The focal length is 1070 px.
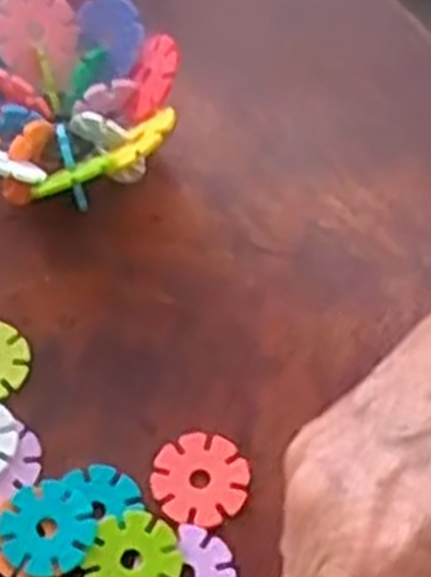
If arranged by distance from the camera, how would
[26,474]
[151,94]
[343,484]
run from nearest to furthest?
[343,484], [26,474], [151,94]

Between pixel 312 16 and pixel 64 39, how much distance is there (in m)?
0.103

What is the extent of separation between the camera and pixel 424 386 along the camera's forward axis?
0.714 ft

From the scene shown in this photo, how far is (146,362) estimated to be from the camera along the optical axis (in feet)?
1.226

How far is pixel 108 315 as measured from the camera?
1.256 feet

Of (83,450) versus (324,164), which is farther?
(324,164)

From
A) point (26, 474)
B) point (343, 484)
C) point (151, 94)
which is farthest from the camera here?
point (151, 94)

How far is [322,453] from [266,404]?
143 mm

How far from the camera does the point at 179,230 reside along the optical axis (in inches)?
15.83

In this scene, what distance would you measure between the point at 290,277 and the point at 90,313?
74mm

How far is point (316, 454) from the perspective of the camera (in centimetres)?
22.4

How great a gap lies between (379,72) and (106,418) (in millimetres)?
177

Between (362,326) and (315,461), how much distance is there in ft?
0.533

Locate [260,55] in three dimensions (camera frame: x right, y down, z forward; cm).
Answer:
(1.8, -9.3, 44.1)

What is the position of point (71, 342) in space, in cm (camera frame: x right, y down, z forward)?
(-5.1, 1.9, 37.8)

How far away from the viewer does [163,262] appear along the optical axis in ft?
1.289

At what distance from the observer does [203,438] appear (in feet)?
1.173

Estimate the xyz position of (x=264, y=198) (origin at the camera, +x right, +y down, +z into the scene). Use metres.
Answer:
(0.018, -0.034, 0.408)

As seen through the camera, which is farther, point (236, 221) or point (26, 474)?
point (236, 221)

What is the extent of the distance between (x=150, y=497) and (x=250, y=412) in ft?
0.150

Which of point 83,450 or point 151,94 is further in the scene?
point 151,94

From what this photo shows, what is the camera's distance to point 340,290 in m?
0.387

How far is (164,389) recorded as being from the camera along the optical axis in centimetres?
36.8
